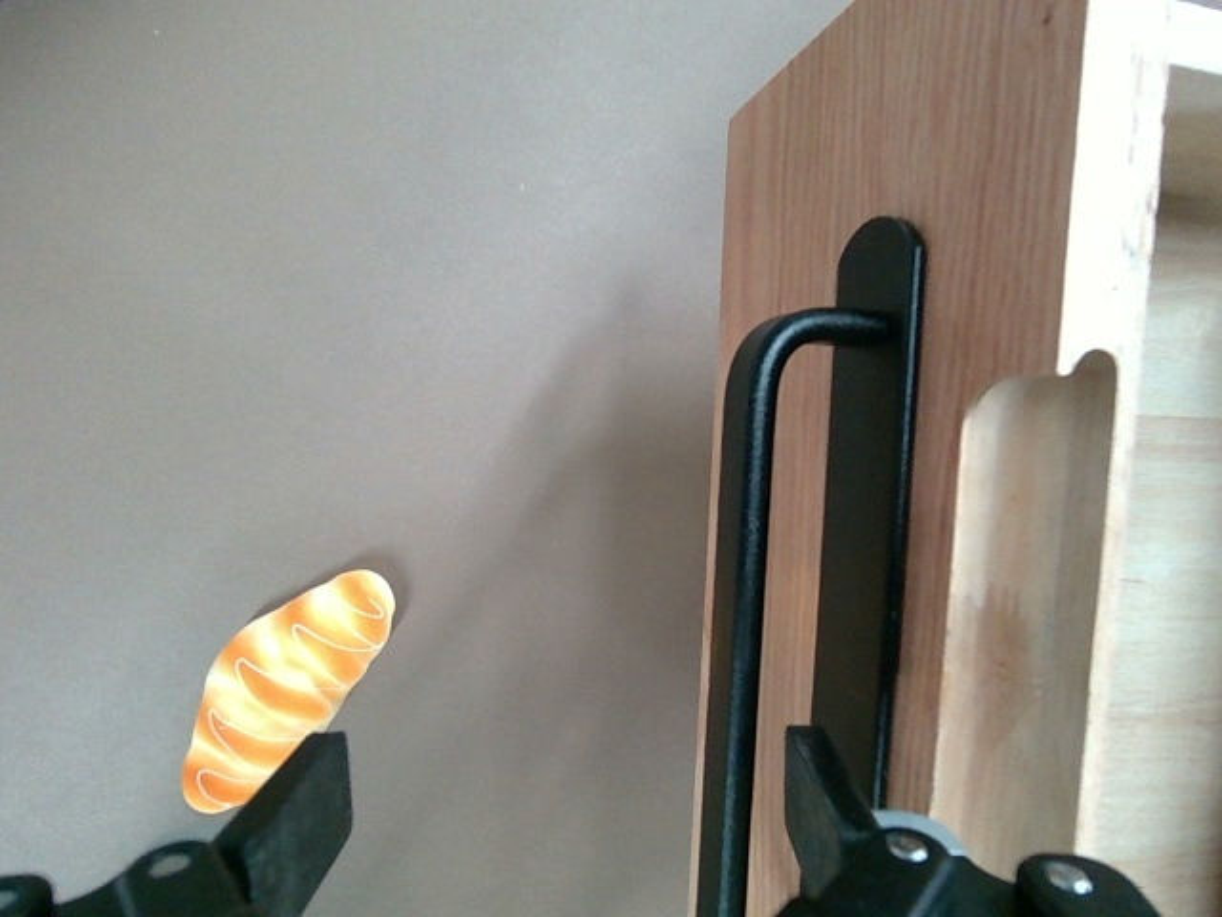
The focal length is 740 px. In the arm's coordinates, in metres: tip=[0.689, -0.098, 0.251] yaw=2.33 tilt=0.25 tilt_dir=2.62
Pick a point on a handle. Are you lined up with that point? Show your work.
Handle: pixel (757, 612)
Going straight down, the gripper lands at: (481, 525)
Gap right in the picture ≈ 0.037 m
Gap up in the picture ≈ 0.024 m (measured parallel to the ground, though from here the point appears below the landing spot)
Picture right, in the arm's axes = (cos(yaw), sin(yaw)) = (cos(2.33), sin(2.33)) = (-0.688, 0.725)
Picture up, in the arm's axes = (-sin(yaw), cos(yaw)) = (-0.725, -0.688)
Move = gap right × picture right + gap up × picture up = 0.037 × (-0.688, 0.725) + 0.024 × (-0.725, -0.688) = (-0.043, 0.010) m
Goal = tip + move = (0.689, -0.098) + (-0.043, 0.010) = (0.646, -0.088) m
Distance to move = √((-0.043)² + 0.010²) = 0.044 m
Lined up (within 0.02 m)? 0.044 ≥ 0.02, so no
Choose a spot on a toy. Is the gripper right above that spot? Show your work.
Toy: pixel (287, 688)
Going straight down, the gripper lands at: (481, 525)
Gap right in the picture ≈ -0.096 m
Gap up in the picture ≈ -0.070 m
Picture right, in the arm's axes = (cos(yaw), sin(yaw)) = (cos(2.33), sin(2.33)) = (-0.688, 0.725)
Picture up, in the arm's axes = (-sin(yaw), cos(yaw)) = (-0.725, -0.688)
Move = gap right × picture right + gap up × picture up = -0.096 × (-0.688, 0.725) + (-0.070) × (-0.725, -0.688) = (0.117, -0.021) m
Goal = tip + move = (0.689, -0.098) + (0.117, -0.021) = (0.806, -0.119) m
Distance to move = √(0.117² + (-0.021)²) = 0.119 m
Lined up (within 0.02 m)? 0.119 ≥ 0.02, so no
